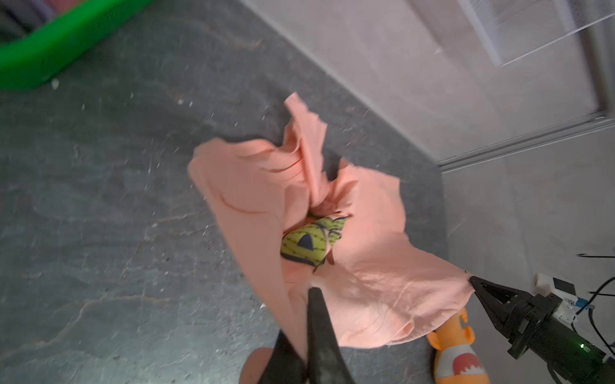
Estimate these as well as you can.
Which has the lower depth value, the surface at <502, 160> or the surface at <173, 168>?
=> Going with the surface at <173, 168>.
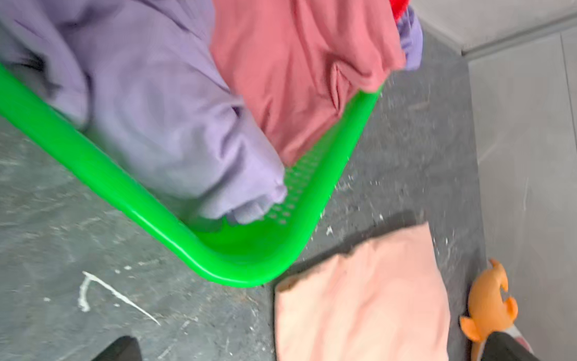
Which has the lower depth value, the surface at <470, 120> or the surface at <402, 107>?
=> Going with the surface at <402, 107>.
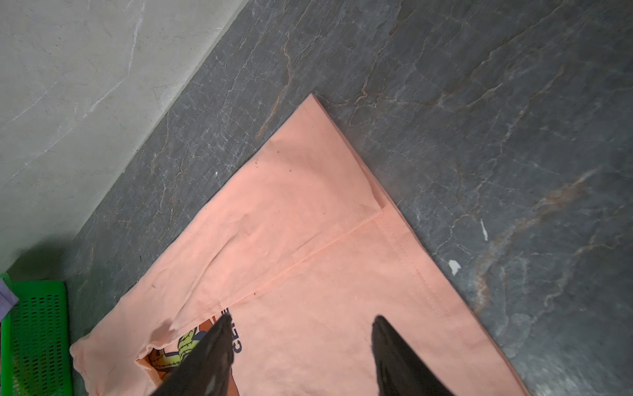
Which has the lower depth value, the surface at <506, 13> or the surface at <263, 138>?
=> Going with the surface at <506, 13>.
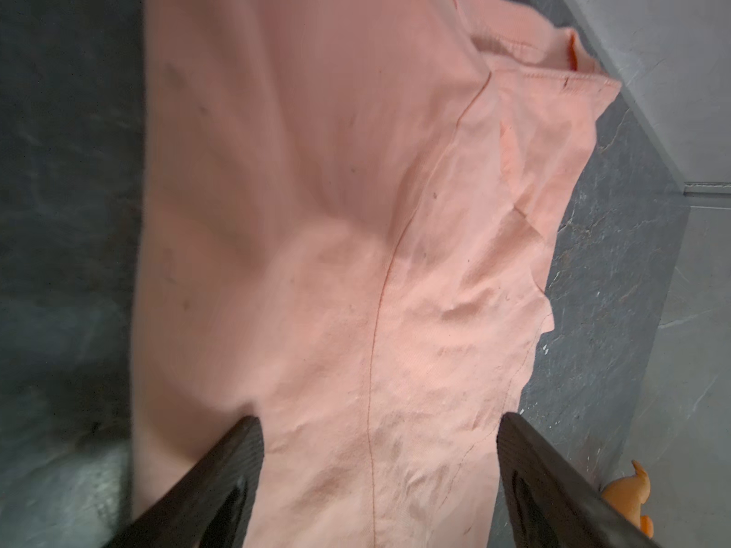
Which has the lower depth value, the surface at <307, 78> or the surface at <546, 230>?
=> Going with the surface at <307, 78>.
